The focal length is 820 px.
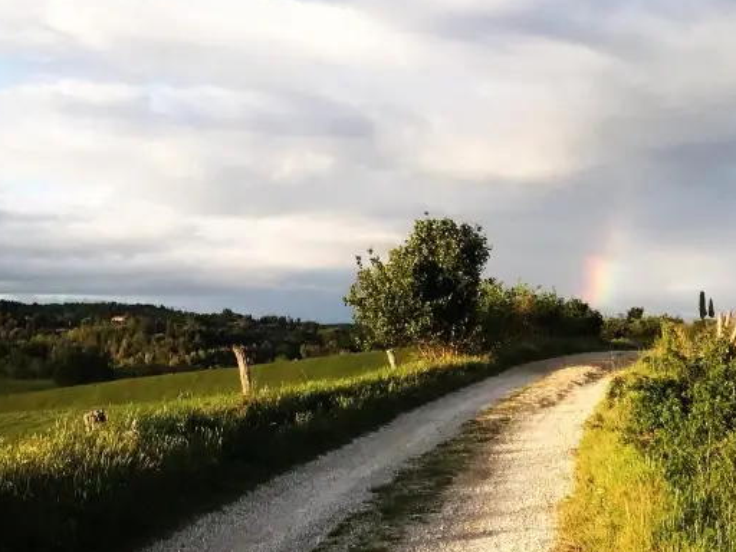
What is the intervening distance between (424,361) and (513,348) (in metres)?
7.94

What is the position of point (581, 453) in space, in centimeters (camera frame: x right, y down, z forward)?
(449, 375, 1699)

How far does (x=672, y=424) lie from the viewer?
14124 millimetres

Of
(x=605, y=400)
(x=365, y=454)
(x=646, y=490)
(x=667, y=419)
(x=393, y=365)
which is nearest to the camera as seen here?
(x=646, y=490)

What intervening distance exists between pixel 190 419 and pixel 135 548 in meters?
6.70

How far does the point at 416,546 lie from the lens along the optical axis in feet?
36.3

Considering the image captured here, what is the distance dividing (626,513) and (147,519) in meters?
6.80

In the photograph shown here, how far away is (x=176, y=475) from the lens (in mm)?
14345

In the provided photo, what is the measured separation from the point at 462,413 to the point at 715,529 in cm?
1549

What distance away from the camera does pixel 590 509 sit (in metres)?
11.9

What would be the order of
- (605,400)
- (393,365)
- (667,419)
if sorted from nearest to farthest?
(667,419) < (605,400) < (393,365)

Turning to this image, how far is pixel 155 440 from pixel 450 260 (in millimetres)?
27387

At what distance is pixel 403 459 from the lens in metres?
17.6

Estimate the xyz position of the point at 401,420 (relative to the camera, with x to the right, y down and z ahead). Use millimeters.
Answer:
(994, 4055, 23251)

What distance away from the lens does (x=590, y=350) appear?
176 feet

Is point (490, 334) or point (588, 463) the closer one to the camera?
point (588, 463)

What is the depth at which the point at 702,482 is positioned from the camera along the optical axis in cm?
1107

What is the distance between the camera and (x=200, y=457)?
15506mm

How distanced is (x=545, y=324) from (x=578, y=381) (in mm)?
26995

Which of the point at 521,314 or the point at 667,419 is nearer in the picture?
the point at 667,419

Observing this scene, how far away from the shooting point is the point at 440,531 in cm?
1188

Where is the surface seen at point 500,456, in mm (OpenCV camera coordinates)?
(2895, 3915, 17708)

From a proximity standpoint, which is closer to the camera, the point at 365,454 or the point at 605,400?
the point at 365,454
